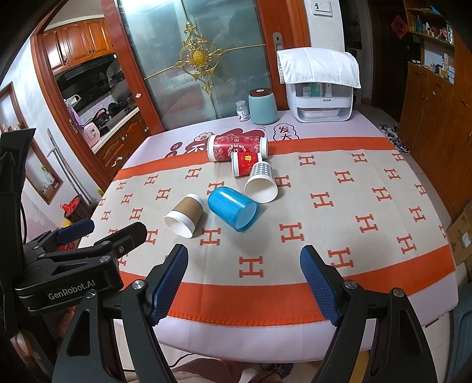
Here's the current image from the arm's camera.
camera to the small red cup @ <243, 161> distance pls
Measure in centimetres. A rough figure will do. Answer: roughly 46 centimetres
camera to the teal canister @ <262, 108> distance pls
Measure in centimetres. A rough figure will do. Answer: roughly 64 centimetres
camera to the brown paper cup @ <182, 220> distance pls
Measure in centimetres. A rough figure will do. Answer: roughly 37 centimetres
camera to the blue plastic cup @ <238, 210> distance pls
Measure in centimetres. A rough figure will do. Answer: roughly 36 centimetres
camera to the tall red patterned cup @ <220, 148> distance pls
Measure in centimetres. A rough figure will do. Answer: roughly 51 centimetres
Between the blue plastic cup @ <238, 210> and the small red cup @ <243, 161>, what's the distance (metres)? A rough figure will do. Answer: roughly 0.16 metres
